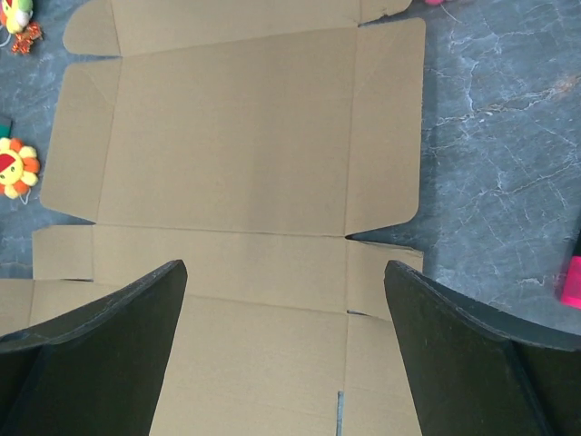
<question>How far does the sunflower toy near (x=19, y=163) sit to either side of the jaws? Reply in plain English.</question>
<answer>Roughly 11.5 inches to the left.</answer>
<question>Given the gripper's current pointing direction, how far ahead of the fingertips is the sunflower toy near (x=19, y=163)? Reply in plain English.</question>
<answer>About 8.6 inches along the axis.</answer>
<question>Does the black-and-pink marker near (x=572, y=291) lie closer than 10 inches to the tips of the claw?</question>
<answer>yes</answer>
